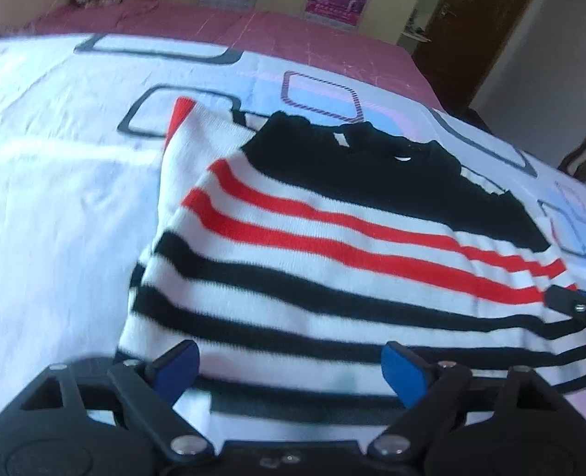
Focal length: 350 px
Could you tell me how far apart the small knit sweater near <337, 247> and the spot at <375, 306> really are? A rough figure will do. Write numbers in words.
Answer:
Forty-four millimetres.
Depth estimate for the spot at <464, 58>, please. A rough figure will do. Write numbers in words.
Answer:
Two thousand five hundred forty-three millimetres.
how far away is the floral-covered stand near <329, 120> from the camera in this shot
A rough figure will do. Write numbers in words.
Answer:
Can't see any floral-covered stand.
